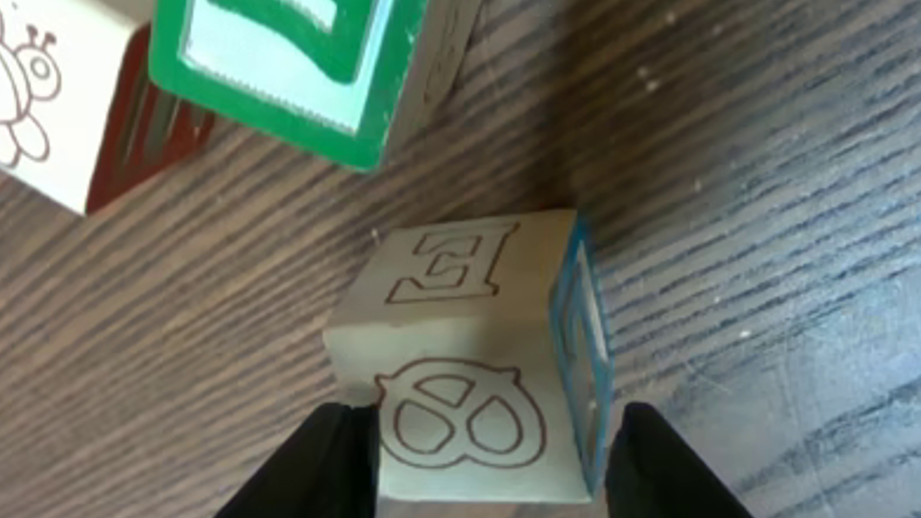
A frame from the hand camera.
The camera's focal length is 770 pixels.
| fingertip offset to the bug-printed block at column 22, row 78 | 0.054 meters to the left, 0.042 meters up and 0.019 meters forward. |
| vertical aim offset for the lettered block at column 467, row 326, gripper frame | 0.016 meters up. |
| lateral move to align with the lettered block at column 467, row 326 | 0.001 meters to the right. |
